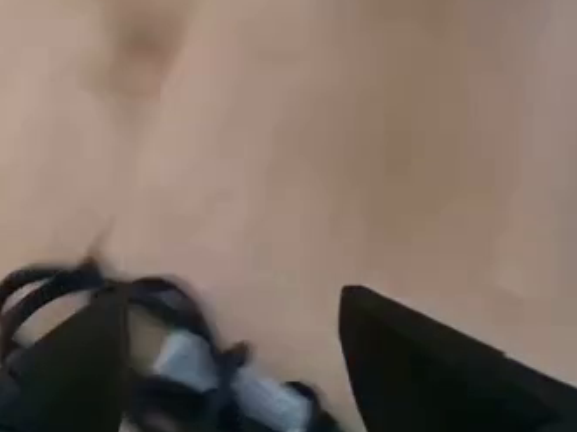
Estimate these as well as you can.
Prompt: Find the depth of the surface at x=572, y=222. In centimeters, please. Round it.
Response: 22 cm.

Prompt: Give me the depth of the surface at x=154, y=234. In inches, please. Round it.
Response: 8 in.

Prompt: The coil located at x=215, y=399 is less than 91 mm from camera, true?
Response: No.

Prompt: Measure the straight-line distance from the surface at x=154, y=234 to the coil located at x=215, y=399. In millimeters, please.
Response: 59 mm.

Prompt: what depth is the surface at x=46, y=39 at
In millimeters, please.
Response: 199 mm.

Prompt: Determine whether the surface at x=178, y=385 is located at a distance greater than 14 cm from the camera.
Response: Yes.

